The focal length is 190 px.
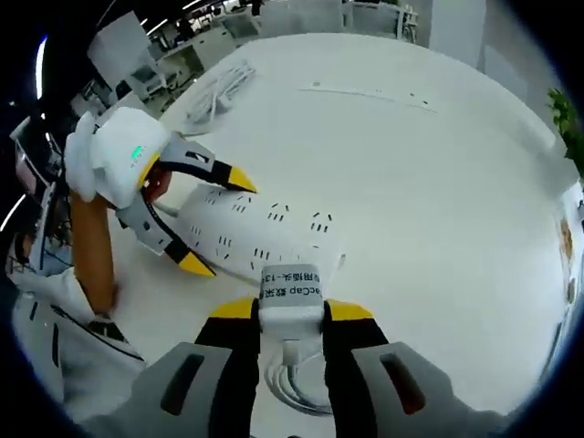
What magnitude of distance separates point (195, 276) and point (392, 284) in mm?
229

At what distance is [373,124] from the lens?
0.841 ft

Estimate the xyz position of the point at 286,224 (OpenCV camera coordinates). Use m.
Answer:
(-0.005, 0.005, 0.187)

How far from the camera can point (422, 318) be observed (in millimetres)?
145

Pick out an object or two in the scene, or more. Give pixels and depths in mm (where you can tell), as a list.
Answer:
- power strip (265, 239): 183 mm
- white charger (290, 290): 101 mm
- coiled white cable (294, 383)

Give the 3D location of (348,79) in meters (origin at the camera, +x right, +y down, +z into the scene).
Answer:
(0.122, -0.300, 0.324)

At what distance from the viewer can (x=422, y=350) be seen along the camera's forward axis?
5.13 inches

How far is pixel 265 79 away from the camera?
15.10 inches

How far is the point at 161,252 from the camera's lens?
15.7 cm

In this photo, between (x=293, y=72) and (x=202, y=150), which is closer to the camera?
(x=202, y=150)

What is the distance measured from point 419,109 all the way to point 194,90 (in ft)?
2.068

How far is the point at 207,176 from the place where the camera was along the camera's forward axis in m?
0.193

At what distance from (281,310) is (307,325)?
0.015 m

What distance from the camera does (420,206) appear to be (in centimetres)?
19.3

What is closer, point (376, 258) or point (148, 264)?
point (376, 258)

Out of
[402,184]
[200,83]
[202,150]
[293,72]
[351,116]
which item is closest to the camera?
[202,150]

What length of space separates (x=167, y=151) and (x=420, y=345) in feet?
1.062

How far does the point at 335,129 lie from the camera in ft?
0.868
